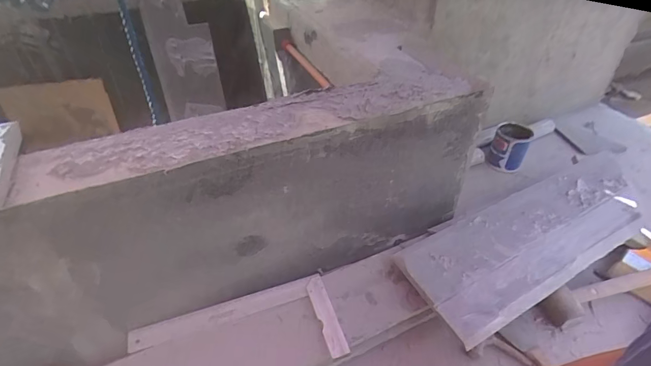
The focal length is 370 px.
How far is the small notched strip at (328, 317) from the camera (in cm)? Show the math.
Opposite edges: (311, 277), (342, 356)
True span ≈ 15.6 cm
Span in pixels = √((342 - 311)² + (356 - 277)²) = 85 px
Distance from the camera = focal length × true span / span in pixels = 370 × 15.6 / 85 = 67.9 cm
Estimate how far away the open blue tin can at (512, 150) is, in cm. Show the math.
Opposite edges: (519, 124), (496, 169)
True span ≈ 15.4 cm
Span in pixels = √((519 - 496)² + (169 - 124)²) = 51 px
Distance from the camera = focal length × true span / span in pixels = 370 × 15.4 / 51 = 111.7 cm
